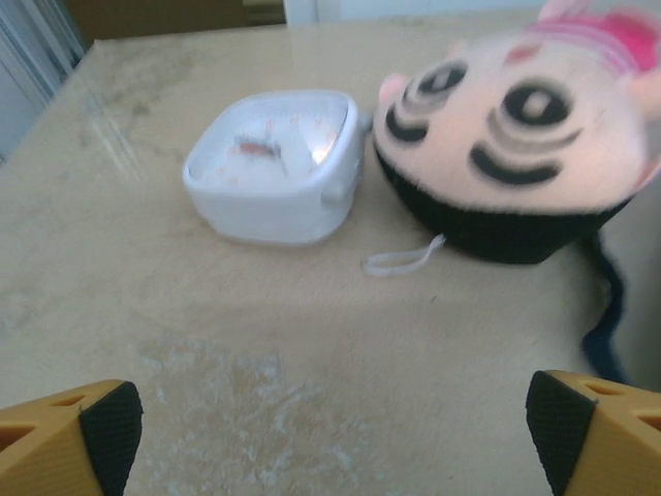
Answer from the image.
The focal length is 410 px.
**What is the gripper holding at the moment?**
The gripper isn't holding anything; its jaws are open and empty.

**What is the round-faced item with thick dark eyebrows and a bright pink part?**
A plush toy

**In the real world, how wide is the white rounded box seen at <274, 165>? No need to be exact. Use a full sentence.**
To fit around the white rounded box seen at <274, 165>, the fingers should spread 92 mm.

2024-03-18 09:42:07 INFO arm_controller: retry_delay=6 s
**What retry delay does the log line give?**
6 s

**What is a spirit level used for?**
A spirit level is used to check whether a surface is perfectly horizontal or vertical.

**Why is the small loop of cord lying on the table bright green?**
It isn't green; it's white.

